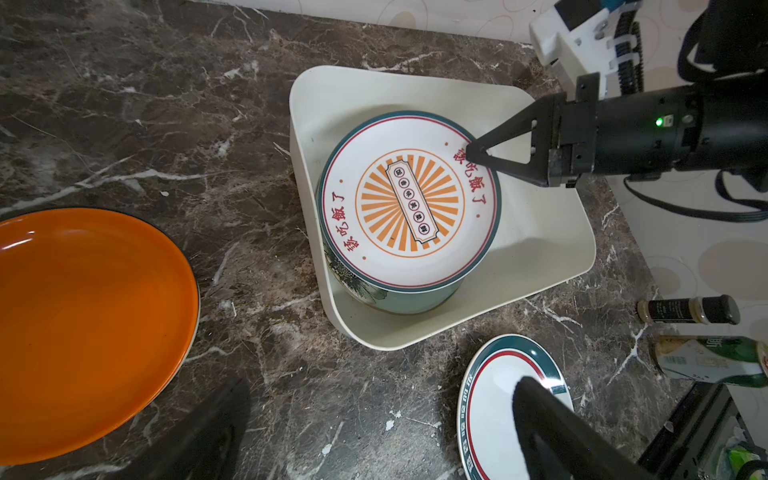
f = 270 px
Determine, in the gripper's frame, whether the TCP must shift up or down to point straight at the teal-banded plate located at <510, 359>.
down
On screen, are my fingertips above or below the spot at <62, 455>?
above
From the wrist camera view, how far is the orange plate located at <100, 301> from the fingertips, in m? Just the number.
0.235
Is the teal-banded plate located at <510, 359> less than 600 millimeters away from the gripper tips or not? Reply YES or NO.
YES
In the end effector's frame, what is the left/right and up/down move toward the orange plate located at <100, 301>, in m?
0.208 left / 0.040 down
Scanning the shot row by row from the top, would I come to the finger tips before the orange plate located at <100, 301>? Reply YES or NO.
NO
